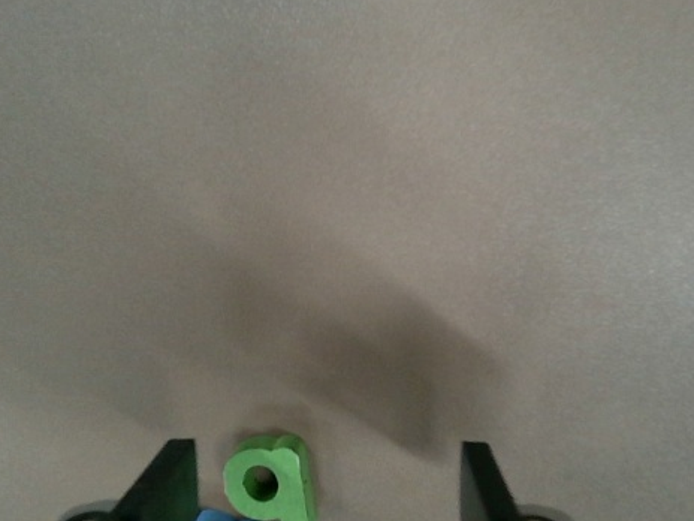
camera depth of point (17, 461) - 18.5 centimetres
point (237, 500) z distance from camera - 16.9 centimetres
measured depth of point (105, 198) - 16.3 centimetres
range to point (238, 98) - 15.3 centimetres
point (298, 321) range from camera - 16.3 centimetres
